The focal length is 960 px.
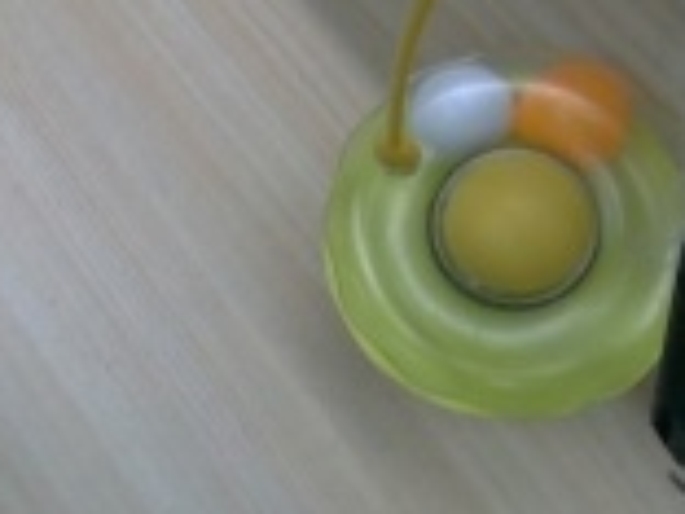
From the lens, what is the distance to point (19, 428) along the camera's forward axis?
0.939 ft

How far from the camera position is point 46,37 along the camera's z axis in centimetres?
29.4

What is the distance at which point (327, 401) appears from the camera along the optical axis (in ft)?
0.92

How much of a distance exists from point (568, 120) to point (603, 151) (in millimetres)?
10

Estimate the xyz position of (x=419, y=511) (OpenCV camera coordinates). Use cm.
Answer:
(2.0, 7.1, 27.8)

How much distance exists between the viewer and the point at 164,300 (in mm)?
286

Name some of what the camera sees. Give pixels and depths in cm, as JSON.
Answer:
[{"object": "yellow-green cat toy", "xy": [507, 252], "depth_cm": 22.1}]

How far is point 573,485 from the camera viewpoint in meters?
0.28

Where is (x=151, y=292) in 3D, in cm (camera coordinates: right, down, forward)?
(-5.9, 1.1, 28.7)

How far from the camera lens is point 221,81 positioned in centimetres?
29.0

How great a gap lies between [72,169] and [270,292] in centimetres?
7.4

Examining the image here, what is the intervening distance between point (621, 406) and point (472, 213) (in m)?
0.09

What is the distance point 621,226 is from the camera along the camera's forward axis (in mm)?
227

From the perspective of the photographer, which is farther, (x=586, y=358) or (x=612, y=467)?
(x=612, y=467)

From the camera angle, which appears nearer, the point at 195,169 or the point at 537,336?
the point at 537,336

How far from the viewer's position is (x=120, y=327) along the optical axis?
28.7cm

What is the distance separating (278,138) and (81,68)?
68 mm
